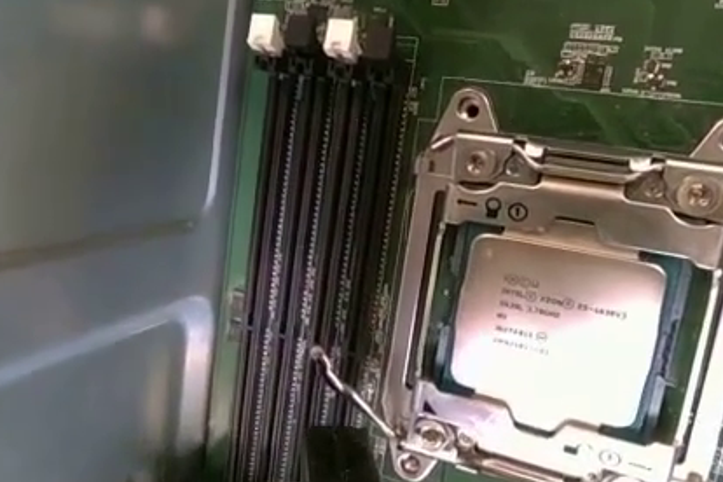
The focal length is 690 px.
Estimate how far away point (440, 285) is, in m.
0.169
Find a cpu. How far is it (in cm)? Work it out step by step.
Position in the image: (564, 325)
Endpoints: (539, 431), (569, 250)
Apparent span = sqrt((569 - 539)^2 + (431 - 250)^2) = 183 px
Actual span ≈ 4.3 cm
Depth = focal length * actual span / apparent span = 690 * 4.3 / 183 = 16.2 cm
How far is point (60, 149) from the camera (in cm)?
13.7
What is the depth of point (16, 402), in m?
0.142
